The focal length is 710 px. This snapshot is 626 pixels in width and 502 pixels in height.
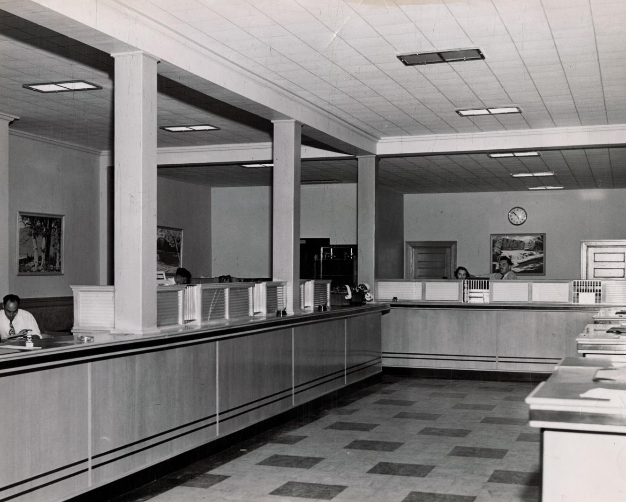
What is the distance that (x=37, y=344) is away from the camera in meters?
4.21

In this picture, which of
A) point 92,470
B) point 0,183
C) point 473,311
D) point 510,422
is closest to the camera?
point 92,470

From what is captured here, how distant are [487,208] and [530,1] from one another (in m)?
11.0

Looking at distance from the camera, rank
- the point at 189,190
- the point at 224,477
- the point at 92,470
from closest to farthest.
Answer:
the point at 92,470 → the point at 224,477 → the point at 189,190

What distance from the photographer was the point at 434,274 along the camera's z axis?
16154 mm

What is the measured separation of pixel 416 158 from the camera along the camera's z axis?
11333 mm

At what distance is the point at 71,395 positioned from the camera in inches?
165

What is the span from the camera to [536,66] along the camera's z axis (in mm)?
6610

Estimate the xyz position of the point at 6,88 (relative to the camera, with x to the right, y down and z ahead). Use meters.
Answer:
(-3.33, -1.76, 7.75)

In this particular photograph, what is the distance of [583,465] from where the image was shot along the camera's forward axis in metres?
2.58

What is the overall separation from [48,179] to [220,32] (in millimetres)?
6078

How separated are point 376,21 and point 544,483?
3864 millimetres

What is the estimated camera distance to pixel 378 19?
540cm

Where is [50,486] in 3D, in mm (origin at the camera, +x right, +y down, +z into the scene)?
(-1475, 1323, 4006)

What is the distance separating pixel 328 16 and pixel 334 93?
2.33 meters

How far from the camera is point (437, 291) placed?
10.6 m

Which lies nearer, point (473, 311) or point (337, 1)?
point (337, 1)

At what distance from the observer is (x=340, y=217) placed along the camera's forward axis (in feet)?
50.9

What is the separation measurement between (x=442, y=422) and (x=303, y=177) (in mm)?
7901

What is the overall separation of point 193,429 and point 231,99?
10.4 feet

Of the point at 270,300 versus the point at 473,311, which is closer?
the point at 270,300

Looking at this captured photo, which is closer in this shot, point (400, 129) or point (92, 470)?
point (92, 470)

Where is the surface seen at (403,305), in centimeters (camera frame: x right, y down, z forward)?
(133, 80, 1047)
